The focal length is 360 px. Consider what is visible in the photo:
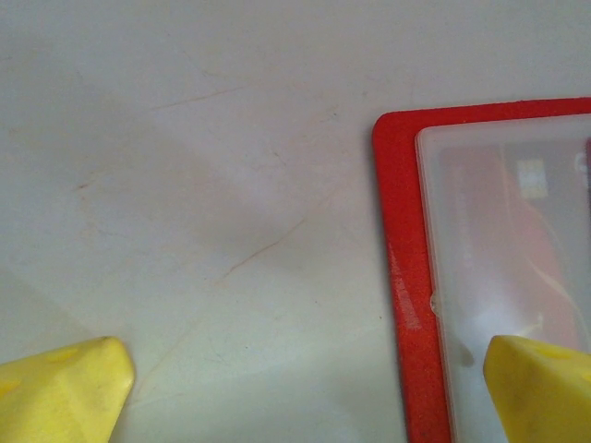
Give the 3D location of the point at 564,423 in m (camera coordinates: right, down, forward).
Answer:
(0.049, 0.037, 0.066)

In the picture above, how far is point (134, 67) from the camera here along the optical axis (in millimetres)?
99

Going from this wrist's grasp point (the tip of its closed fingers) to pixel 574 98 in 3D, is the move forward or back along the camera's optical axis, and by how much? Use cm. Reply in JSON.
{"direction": "forward", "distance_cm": 1.8}

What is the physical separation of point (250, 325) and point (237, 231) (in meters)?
0.026

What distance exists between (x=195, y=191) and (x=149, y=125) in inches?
0.87

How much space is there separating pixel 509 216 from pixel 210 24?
4.05 inches

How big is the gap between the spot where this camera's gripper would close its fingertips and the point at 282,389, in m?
0.013

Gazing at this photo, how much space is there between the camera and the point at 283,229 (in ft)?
0.328

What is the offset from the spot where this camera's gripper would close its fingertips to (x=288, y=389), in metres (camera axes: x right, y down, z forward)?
(-0.004, 0.011, 0.004)

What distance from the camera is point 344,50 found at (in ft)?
0.345

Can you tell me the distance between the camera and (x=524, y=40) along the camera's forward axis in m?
0.111

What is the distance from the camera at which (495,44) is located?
110 millimetres

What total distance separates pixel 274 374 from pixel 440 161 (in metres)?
0.076

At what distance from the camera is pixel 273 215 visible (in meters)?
0.100

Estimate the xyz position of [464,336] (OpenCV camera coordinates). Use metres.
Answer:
(0.048, 0.033, 0.103)

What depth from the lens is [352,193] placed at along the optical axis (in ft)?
0.337

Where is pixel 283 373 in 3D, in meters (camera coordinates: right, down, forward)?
(-0.003, 0.041, 0.098)

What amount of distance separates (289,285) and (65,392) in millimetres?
55

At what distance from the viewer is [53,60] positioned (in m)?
0.096

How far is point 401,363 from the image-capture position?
0.100 m

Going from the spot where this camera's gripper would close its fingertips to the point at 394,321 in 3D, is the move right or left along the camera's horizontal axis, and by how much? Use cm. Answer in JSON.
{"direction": "right", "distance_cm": 2.6}

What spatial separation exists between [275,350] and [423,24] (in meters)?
0.104
